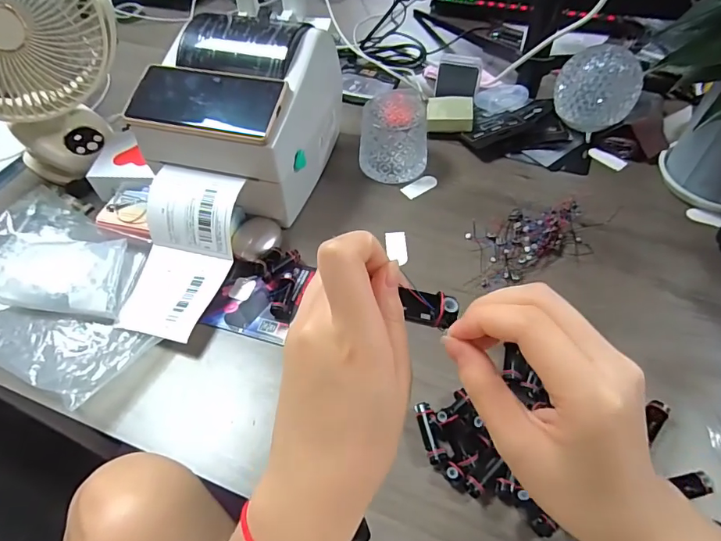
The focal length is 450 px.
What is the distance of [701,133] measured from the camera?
51.2 cm

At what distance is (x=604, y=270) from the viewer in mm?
496

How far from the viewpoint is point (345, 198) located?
0.590 m

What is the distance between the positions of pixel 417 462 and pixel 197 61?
1.526 ft

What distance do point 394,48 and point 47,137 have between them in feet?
1.792

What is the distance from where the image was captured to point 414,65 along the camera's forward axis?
2.550ft

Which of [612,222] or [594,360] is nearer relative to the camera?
[594,360]

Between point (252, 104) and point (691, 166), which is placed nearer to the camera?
point (252, 104)

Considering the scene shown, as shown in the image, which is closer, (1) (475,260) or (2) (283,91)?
(2) (283,91)

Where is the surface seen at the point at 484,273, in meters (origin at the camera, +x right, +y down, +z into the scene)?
(0.135, 0.003, 0.495)

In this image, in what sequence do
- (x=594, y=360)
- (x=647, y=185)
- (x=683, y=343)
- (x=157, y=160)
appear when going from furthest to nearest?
1. (x=647, y=185)
2. (x=157, y=160)
3. (x=683, y=343)
4. (x=594, y=360)

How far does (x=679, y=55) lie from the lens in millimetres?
413

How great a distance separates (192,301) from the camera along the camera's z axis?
0.470 metres

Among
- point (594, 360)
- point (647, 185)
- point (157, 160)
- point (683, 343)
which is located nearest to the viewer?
point (594, 360)

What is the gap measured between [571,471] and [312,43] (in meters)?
0.471

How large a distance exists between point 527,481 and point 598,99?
0.536 meters

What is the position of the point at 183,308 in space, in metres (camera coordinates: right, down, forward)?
(-0.181, 0.039, 0.465)

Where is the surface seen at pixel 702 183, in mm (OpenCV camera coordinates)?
(397, -101, 526)

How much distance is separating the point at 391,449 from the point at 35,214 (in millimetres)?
558

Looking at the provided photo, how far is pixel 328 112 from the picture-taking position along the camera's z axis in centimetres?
56.4

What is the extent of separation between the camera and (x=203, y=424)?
43.3 cm

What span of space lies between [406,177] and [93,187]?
1.289 feet

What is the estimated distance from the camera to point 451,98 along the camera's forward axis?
0.667 metres
